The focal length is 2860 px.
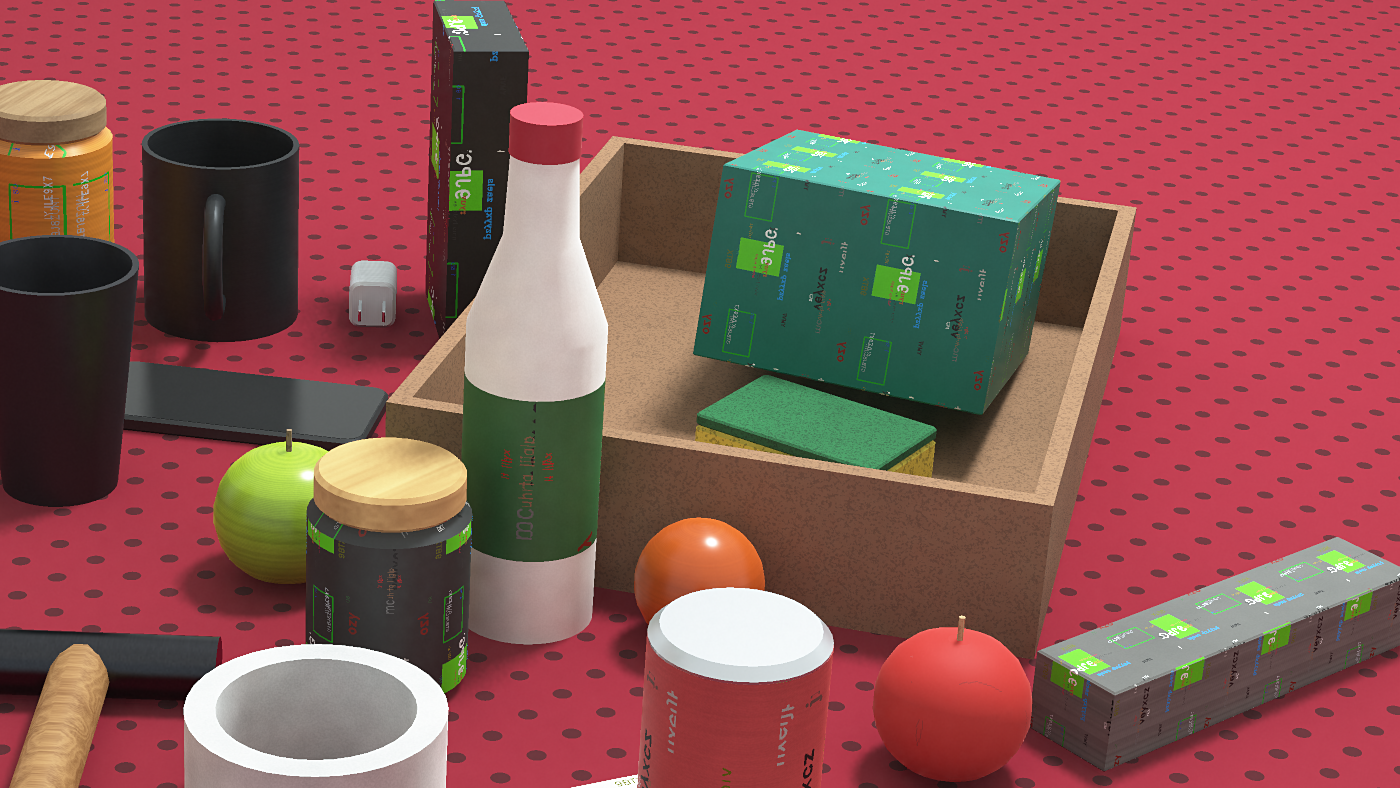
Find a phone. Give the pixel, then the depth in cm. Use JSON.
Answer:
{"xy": [248, 406], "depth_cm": 142.8}

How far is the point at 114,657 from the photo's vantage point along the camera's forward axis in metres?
1.161

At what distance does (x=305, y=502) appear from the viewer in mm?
1243

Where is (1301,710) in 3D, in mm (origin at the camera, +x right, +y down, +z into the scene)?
(258, 136, 1230)

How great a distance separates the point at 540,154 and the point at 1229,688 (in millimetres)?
367

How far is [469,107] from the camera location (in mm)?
1468

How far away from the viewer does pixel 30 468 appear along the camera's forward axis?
132.2 cm

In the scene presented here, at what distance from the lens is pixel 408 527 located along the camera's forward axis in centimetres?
114.5

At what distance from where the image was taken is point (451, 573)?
1.164 meters

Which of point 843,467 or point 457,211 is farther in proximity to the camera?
point 457,211

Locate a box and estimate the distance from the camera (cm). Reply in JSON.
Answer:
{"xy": [1215, 652], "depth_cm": 119.5}

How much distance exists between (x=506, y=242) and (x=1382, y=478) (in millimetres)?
515

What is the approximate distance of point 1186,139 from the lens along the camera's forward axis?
194.5 cm

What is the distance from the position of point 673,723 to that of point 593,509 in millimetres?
249

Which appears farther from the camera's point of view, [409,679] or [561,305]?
[561,305]

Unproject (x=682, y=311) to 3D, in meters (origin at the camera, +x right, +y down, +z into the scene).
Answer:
(-0.010, -0.046, 1.594)

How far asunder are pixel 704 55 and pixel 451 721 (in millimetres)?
959

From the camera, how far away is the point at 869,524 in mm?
1249

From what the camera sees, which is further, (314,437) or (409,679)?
(314,437)
